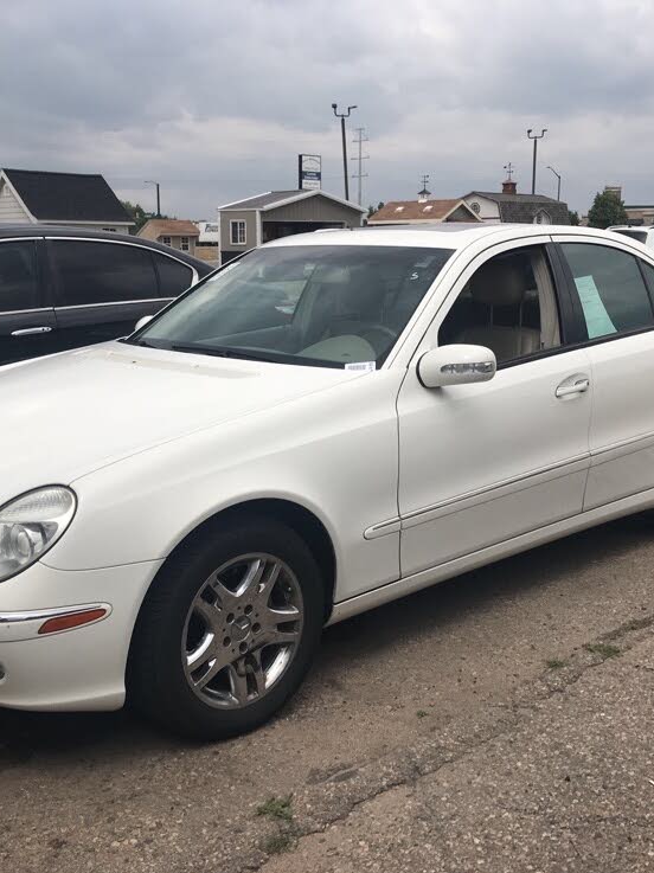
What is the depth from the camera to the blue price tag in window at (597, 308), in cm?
459.0
